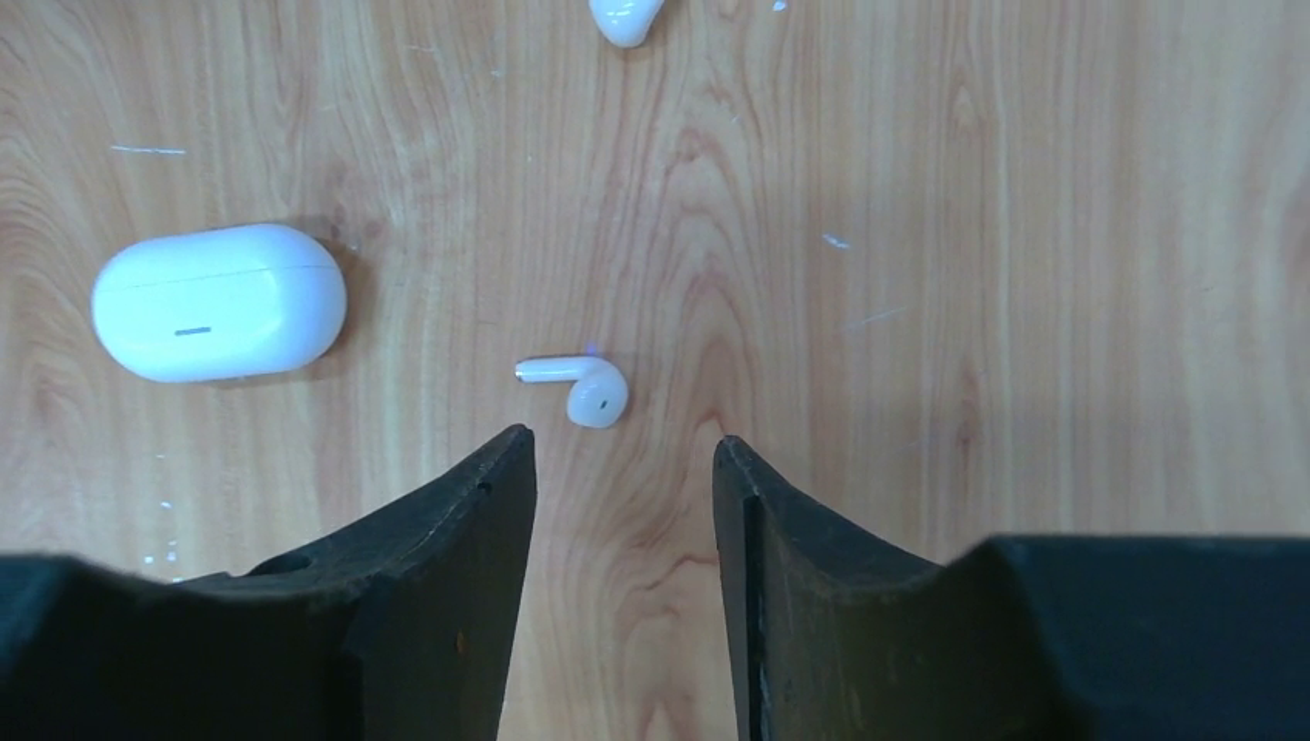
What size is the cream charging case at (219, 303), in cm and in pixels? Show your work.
True size ≈ 6.6 cm
Opposite edges: (92, 319), (345, 289)
Size in the image = √((345 − 92)² + (319 − 289)²) = 255 px
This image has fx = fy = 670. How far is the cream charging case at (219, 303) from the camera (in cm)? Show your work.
Depth = focal length × true size / size in the image = 670 × 6.6 / 255 = 17.3 cm
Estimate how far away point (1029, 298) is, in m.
0.17
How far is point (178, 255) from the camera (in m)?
0.17
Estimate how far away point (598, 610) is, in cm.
18.9
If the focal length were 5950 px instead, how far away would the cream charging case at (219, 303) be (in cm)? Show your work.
Depth = focal length × true size / size in the image = 5950 × 6.6 / 255 = 154.0 cm
